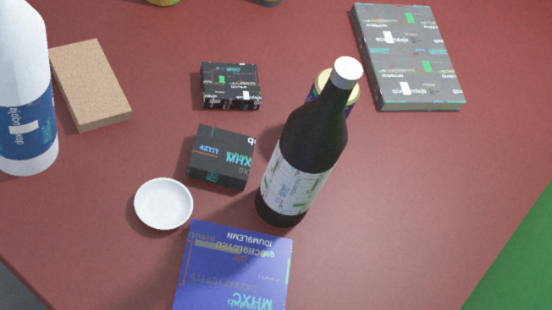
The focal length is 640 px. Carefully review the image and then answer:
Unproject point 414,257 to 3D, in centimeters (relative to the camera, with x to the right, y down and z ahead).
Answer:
(19.7, 14.6, 90.8)

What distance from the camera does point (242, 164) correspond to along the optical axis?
0.89 metres

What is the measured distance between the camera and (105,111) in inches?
35.25

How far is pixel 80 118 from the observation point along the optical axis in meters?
0.88

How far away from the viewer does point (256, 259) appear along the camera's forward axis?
83.1 cm

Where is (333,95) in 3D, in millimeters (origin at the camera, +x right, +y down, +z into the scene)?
(60, -62, 676)

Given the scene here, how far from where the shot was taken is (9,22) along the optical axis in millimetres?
634

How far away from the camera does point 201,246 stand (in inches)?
32.42

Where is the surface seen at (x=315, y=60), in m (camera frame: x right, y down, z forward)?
(0.065, -0.157, 1.068)

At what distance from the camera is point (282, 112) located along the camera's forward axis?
39.09 inches

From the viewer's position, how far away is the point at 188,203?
2.818 feet

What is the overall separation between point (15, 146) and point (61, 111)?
13.6 centimetres

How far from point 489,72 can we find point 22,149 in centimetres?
79.6

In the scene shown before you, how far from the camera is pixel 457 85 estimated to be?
42.46 inches
